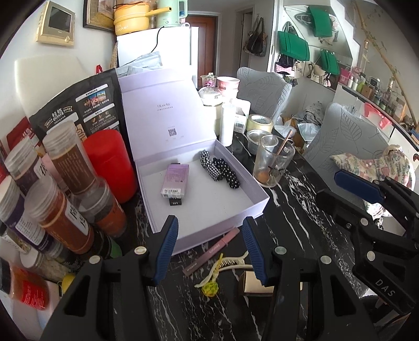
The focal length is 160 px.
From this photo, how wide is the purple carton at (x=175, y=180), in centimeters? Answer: 5.1 cm.
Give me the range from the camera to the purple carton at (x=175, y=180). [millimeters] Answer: 337 mm.
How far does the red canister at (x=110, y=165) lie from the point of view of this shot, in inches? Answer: 10.1 in.
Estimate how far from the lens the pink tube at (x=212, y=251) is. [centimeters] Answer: 25.9 cm.
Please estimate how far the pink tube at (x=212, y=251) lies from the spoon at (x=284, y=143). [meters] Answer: 0.281 m.
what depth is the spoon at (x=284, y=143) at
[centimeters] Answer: 34.1 cm.
